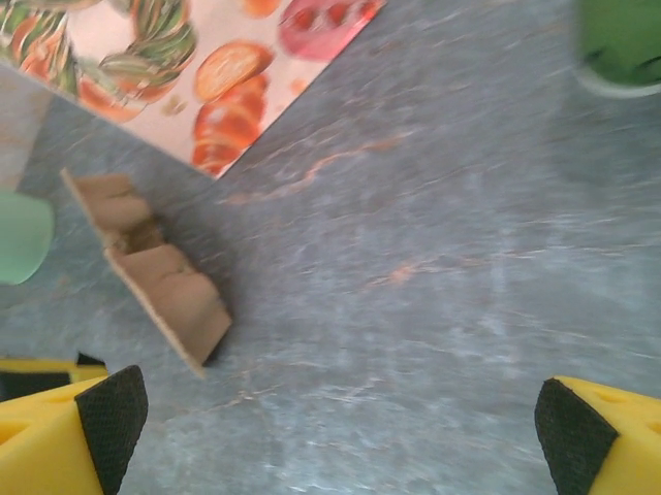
Q: Give the depth of the surface at (425, 75) relative to the camera.
A: Around 30.3 cm.
Q: For this image, determine the depth of the surface at (423, 343).
A: Around 25.7 cm.
Q: ok so the surface at (638, 40) and the surface at (603, 141), which one is further away from the camera in this shot
A: The surface at (603, 141).
Q: Could you estimate how far the surface at (479, 319) is from the camera?
A: Around 24.6 cm.
Q: Camera distance of the surface at (527, 255)?
A: Around 24.3 cm.
Q: what is distance of the surface at (441, 227) to the camera
A: Around 27.0 cm.
Q: What is the distance between the surface at (423, 343) and the surface at (603, 141), measured point to point?
A: Around 16.4 cm.
Q: Taking depth into account, what's the distance between the surface at (638, 40) and the surface at (441, 227)?
A: Around 13.8 cm.
